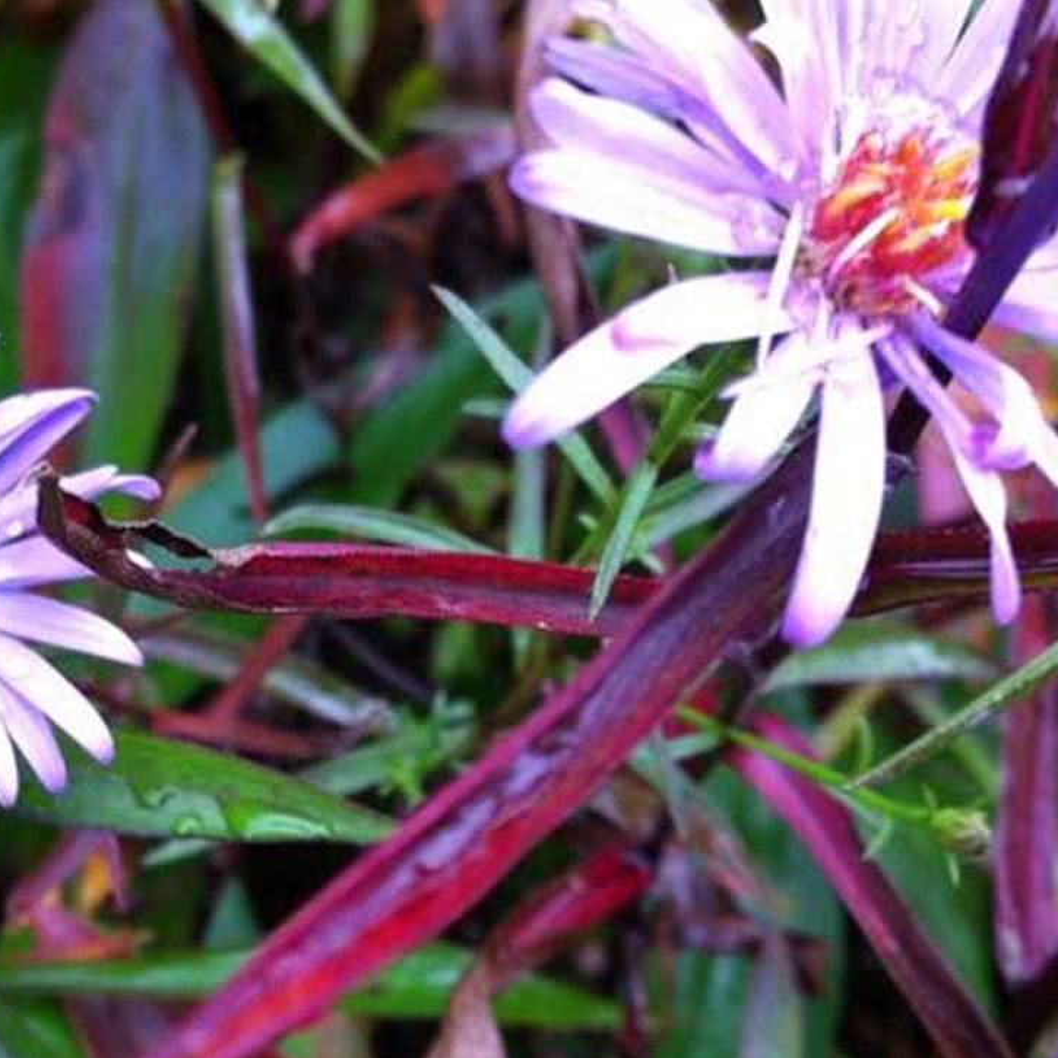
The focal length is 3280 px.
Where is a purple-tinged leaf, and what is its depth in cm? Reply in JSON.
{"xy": [341, 575], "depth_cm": 12.4}
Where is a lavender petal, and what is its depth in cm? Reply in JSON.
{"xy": [840, 500], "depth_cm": 11.5}
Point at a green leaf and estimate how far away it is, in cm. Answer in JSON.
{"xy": [374, 997], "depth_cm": 16.7}
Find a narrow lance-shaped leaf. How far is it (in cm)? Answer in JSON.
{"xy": [116, 221], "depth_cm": 19.9}
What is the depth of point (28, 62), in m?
0.221
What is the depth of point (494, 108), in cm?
20.5
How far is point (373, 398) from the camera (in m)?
0.194
